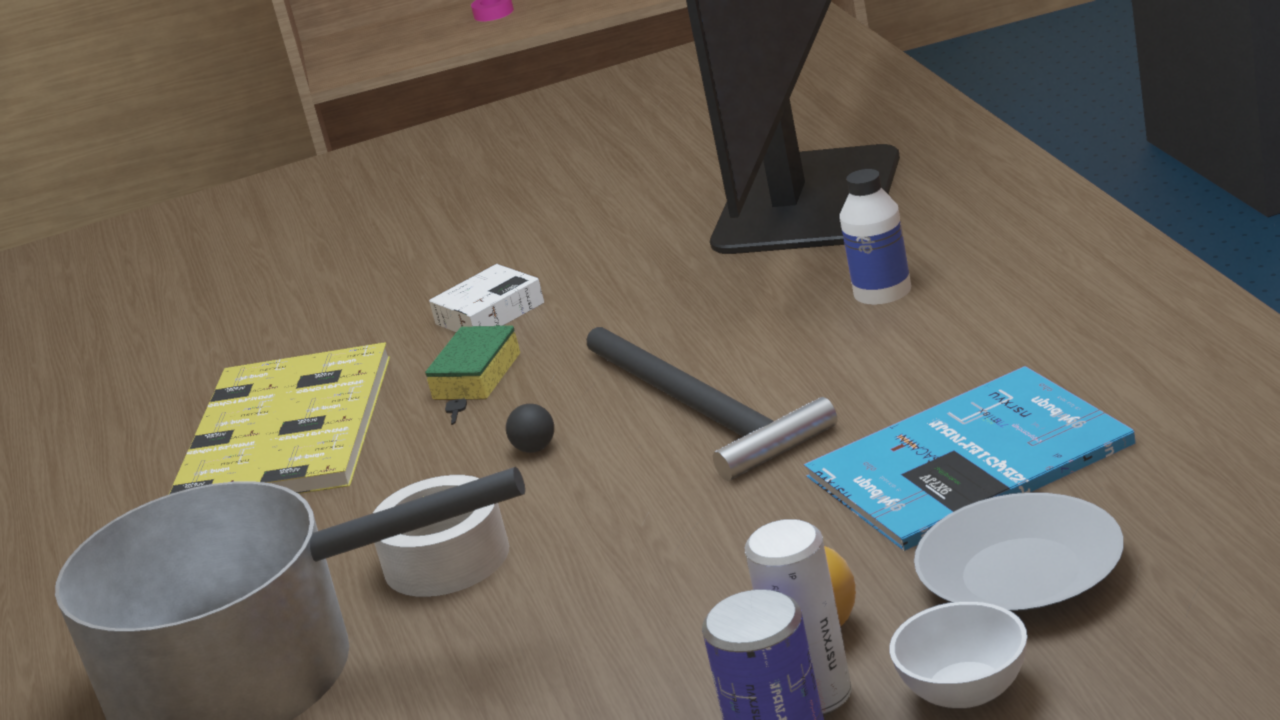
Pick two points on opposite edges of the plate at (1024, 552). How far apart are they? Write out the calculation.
Real span ≈ 15.0 cm
Endpoints: (916, 552), (1121, 552)
Span in pixels = 1121 − 916 = 205 px
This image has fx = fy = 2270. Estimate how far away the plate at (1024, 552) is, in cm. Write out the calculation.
Distance = focal length × real span / span in pixels = 2270 × 15.0 / 205 = 166.1 cm
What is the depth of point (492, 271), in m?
2.269
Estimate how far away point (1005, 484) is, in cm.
176.2
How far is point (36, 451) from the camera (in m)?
2.184
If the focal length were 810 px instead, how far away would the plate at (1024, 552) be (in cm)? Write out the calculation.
Distance = focal length × real span / span in pixels = 810 × 15.0 / 205 = 59.3 cm
